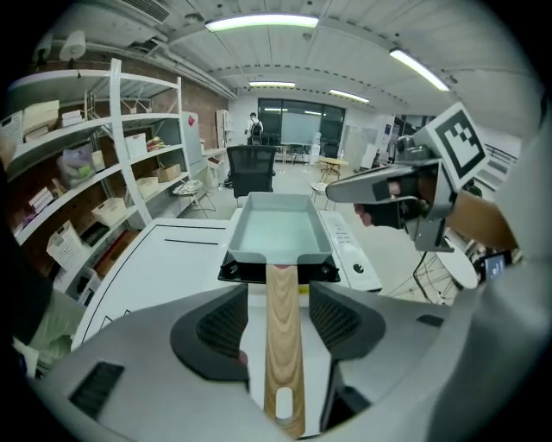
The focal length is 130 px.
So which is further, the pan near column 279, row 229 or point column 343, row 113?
Point column 343, row 113
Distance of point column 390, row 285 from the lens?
Approx. 1.07 m
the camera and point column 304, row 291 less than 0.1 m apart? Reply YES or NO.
NO
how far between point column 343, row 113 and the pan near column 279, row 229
Approx. 6.42 m
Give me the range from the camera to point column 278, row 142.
Approx. 4.83 m
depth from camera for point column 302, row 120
Approx. 4.36 m
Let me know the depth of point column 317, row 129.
Approx. 4.52 m
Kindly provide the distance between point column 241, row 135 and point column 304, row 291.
Approx. 5.69 m
